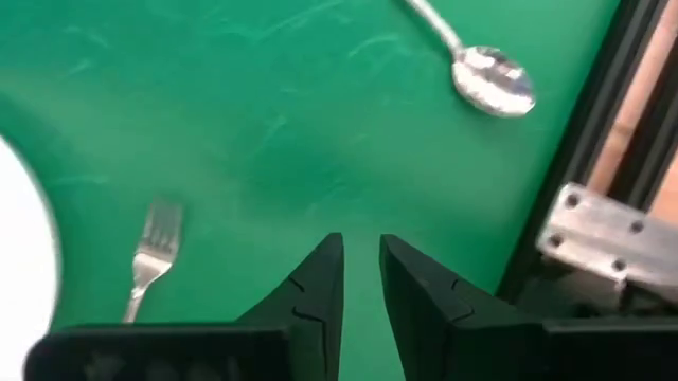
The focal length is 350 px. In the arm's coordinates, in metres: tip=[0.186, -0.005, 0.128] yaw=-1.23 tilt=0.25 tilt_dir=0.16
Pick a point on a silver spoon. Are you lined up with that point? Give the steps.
Silver spoon: pixel (492, 82)
Where the gripper would land: (342, 192)
Gap right in the image ≈ 0.102 m
Gap up in the image ≈ 0.079 m
Image right, in the arm's axes = (cos(yaw), sin(yaw)) = (cos(-1.23), sin(-1.23)) = (0.334, -0.942)
Image up, in the arm's axes = (-sin(yaw), cos(yaw)) = (0.942, 0.334)
Move = gap right × image right + gap up × image up = 0.102 × (0.334, -0.942) + 0.079 × (0.942, 0.334) = (0.108, -0.070) m
Target = tip + move = (0.186, -0.005) + (0.108, -0.070) = (0.294, -0.075) m
Distance to move = √(0.108² + (-0.070)²) = 0.129 m
Lined up (within 0.02 m)? 0.129 ≥ 0.02, so no
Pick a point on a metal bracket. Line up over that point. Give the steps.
Metal bracket: pixel (599, 238)
Where the gripper would land: (342, 192)
Gap right in the image ≈ 0.189 m
Gap up in the image ≈ -0.032 m
Image right, in the arm's axes = (cos(yaw), sin(yaw)) = (cos(-1.23), sin(-1.23)) = (0.334, -0.942)
Image up, in the arm's axes = (-sin(yaw), cos(yaw)) = (0.942, 0.334)
Move = gap right × image right + gap up × image up = 0.189 × (0.334, -0.942) + (-0.032) × (0.942, 0.334) = (0.033, -0.189) m
Target = tip + move = (0.186, -0.005) + (0.033, -0.189) = (0.219, -0.194) m
Distance to move = √(0.033² + (-0.189)²) = 0.192 m
Lined up already (within 0.02 m)? 0.192 ≥ 0.02, so no
